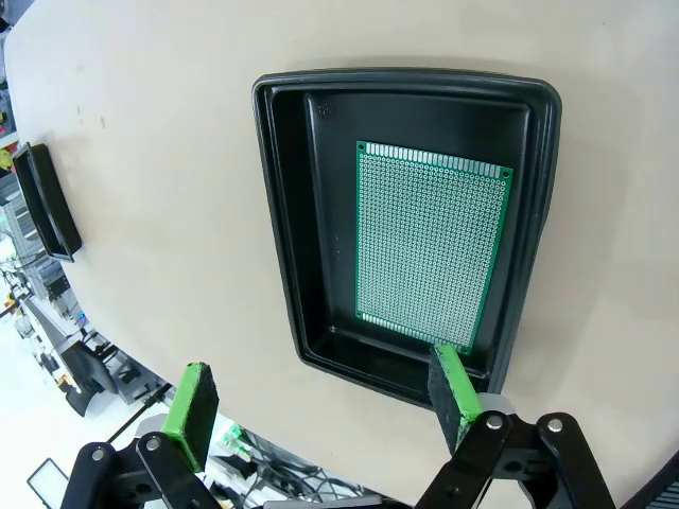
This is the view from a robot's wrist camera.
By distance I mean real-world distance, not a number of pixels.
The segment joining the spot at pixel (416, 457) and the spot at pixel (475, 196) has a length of 24.8 centimetres.
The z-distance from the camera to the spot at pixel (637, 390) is 17.4 centimetres.
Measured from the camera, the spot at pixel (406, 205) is 19.7 centimetres away.
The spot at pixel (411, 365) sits 24.3 centimetres from the camera.
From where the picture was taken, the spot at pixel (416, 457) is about 31.2 centimetres away.
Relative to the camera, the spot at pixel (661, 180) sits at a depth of 12.4 centimetres.
